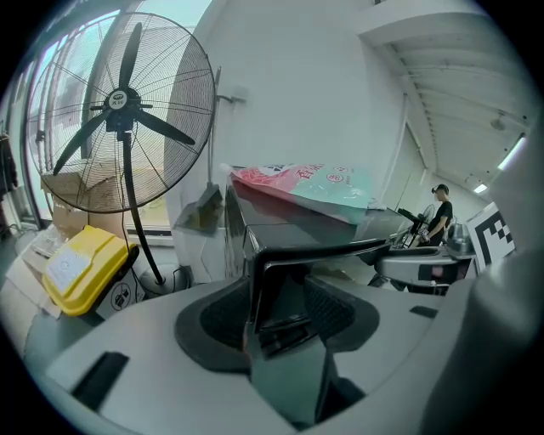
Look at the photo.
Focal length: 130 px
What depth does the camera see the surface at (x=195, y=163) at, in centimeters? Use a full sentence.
The range from the camera to the surface at (x=195, y=163) is 58 centimeters.
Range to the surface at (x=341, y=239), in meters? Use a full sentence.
From the lens, the surface at (x=341, y=239) is about 0.12 meters away.
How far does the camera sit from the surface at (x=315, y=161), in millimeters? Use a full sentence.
The distance from the camera to the surface at (x=315, y=161) is 883 millimeters.
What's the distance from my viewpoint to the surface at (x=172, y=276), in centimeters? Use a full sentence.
From where the picture was taken, the surface at (x=172, y=276) is about 73 centimeters away.
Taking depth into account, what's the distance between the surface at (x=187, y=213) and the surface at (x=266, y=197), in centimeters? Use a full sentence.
From the surface at (x=187, y=213) to the surface at (x=266, y=197) it is 64 centimeters.
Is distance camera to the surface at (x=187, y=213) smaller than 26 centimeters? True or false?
False
